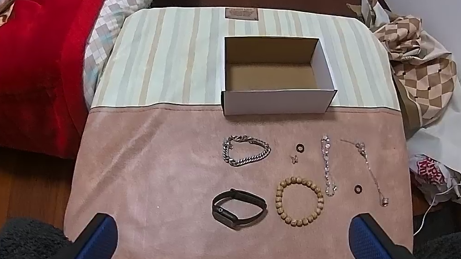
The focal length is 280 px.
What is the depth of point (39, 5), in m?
0.571
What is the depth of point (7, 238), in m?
0.296
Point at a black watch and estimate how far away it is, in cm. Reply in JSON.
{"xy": [222, 215], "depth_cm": 40.1}
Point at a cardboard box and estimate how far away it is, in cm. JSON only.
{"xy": [271, 74], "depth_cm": 51.9}
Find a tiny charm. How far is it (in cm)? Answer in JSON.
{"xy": [233, 139], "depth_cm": 45.9}
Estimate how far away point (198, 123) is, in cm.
47.2
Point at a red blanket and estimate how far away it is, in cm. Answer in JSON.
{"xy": [8, 85], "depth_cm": 49.6}
